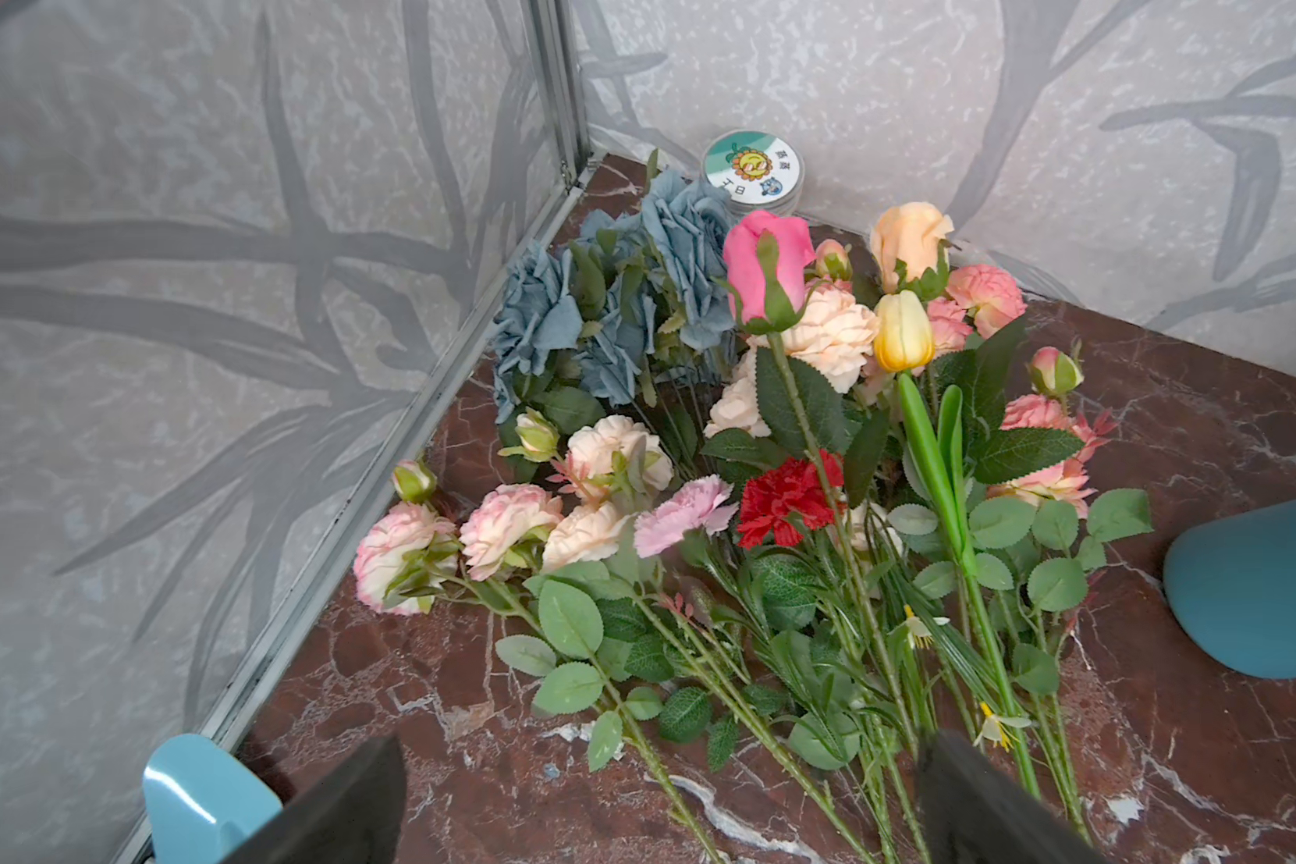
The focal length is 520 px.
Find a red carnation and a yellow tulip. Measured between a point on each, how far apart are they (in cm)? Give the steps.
Red carnation: pixel (780, 496), depth ~ 29.0 cm
Yellow tulip: pixel (905, 333), depth ~ 30.4 cm
Offset across the image ~ 11.6 cm
Depth offset = 30.4 - 29.0 = 1.4 cm
Distance = sqrt(offset across the image**2 + depth offset**2) = sqrt(11.6**2 + 1.4**2) = 11.7 cm
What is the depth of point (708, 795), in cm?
33.9
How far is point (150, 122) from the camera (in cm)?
25.5
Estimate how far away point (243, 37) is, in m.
0.28
